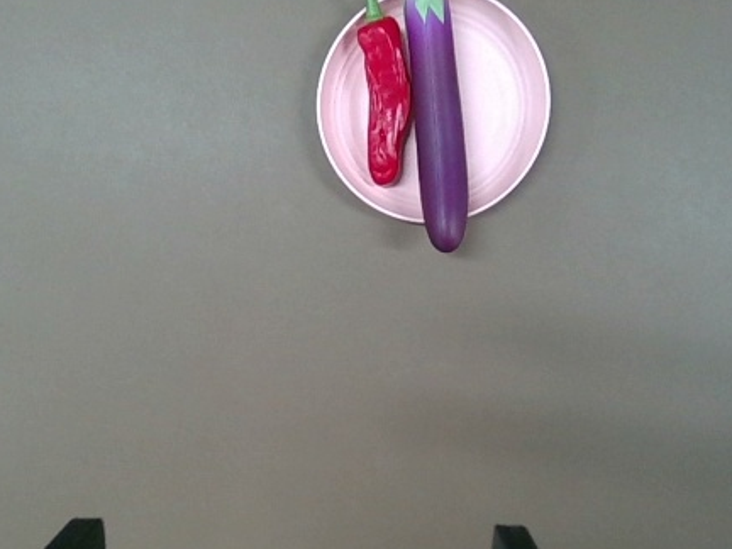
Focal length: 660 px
What's the as-the-crow-flies distance from the surface at <326, 217> to the surface at <373, 360>? -> 140 millimeters.
what is distance of the surface at <373, 360> to the camera -> 618 millimeters.
Find the depth of the surface at <205, 22>. -> 587 millimeters.
